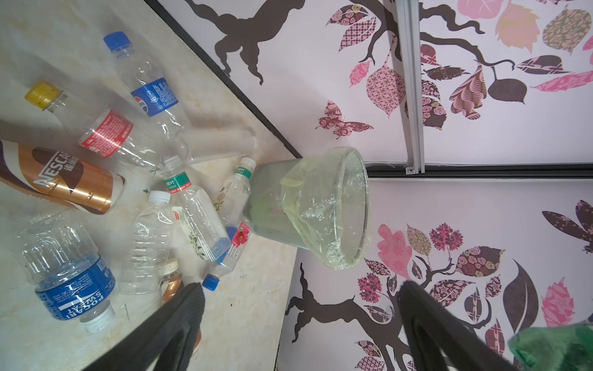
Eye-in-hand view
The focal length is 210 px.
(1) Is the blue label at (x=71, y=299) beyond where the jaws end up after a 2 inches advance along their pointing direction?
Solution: Yes
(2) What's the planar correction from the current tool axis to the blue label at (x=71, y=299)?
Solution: 11 inches left, 6 inches down
